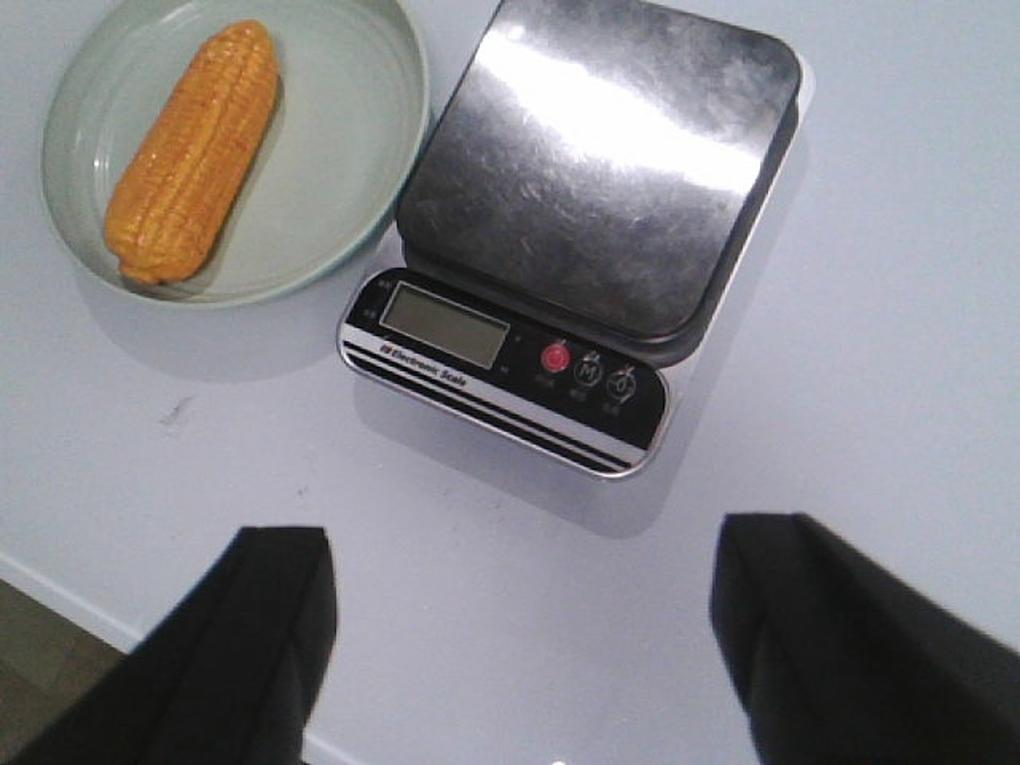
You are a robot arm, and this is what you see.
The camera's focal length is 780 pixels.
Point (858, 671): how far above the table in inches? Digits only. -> 9
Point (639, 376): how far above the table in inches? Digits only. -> 1
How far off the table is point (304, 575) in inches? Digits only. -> 9
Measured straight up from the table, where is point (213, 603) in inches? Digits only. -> 9
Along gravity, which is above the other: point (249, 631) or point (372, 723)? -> point (249, 631)
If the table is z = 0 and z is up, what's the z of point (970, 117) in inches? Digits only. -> 0
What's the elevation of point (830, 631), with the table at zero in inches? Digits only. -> 9
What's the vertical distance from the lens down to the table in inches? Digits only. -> 13
